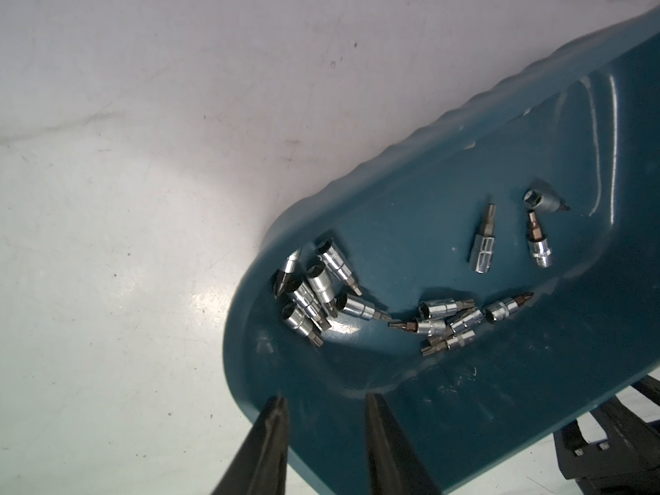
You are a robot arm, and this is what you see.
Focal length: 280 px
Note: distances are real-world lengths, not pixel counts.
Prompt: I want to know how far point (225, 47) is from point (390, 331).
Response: 17.1 centimetres

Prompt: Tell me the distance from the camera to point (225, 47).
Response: 10.7 centimetres

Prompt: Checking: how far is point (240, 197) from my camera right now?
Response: 13.0 centimetres

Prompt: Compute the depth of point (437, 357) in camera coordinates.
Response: 20.0 centimetres

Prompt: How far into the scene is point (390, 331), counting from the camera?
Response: 18.8 centimetres

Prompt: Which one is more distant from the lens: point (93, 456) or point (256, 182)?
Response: point (93, 456)

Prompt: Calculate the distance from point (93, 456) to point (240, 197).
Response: 18.0 centimetres

